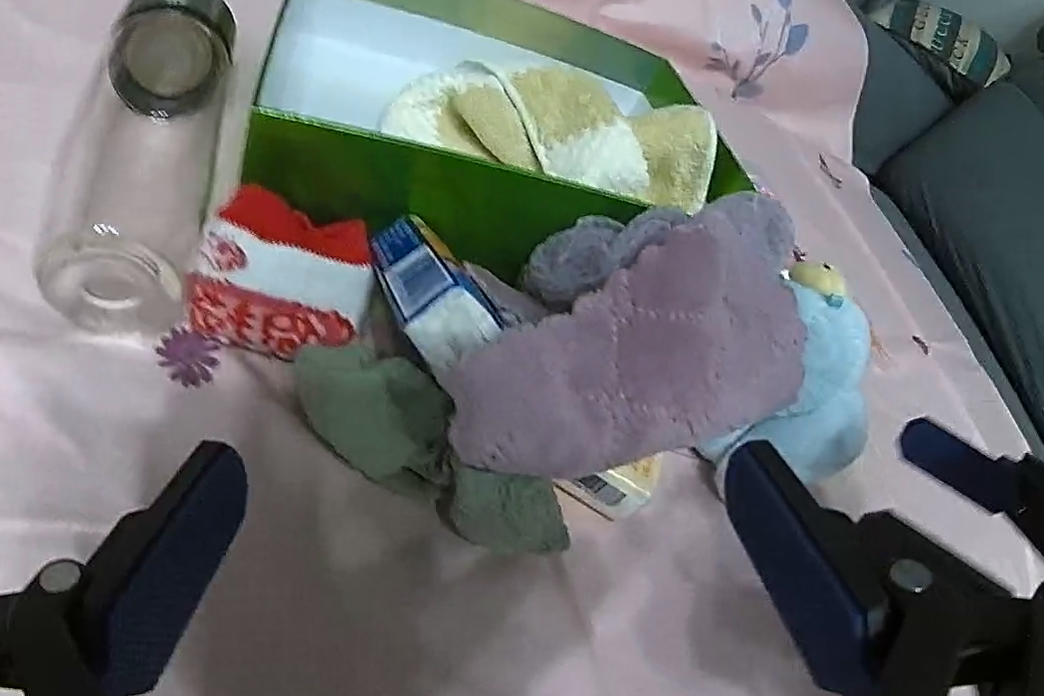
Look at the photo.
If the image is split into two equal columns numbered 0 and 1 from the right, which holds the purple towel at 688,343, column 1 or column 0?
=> Column 0.
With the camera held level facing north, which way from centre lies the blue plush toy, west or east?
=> East.
